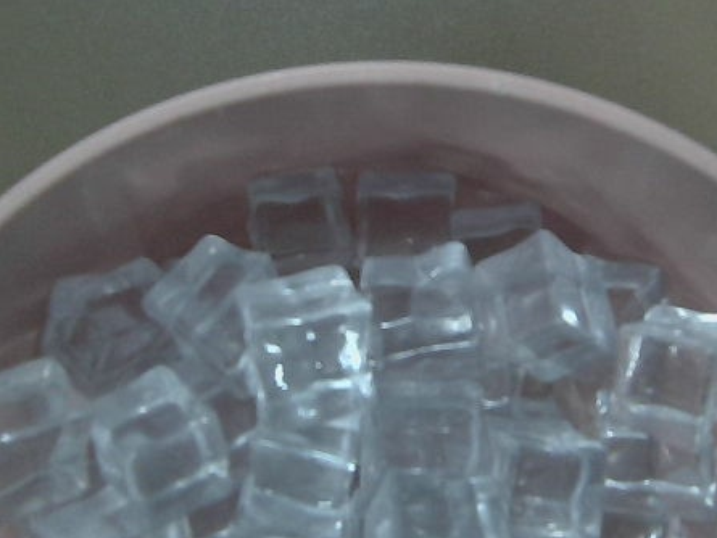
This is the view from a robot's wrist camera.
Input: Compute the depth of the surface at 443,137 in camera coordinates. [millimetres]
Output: 144 millimetres
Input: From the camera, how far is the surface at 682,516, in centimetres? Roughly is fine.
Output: 16 centimetres
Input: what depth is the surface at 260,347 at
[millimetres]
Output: 145 millimetres
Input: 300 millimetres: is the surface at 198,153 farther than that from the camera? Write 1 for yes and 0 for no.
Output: 0
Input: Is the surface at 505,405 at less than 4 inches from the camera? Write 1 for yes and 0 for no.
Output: 0
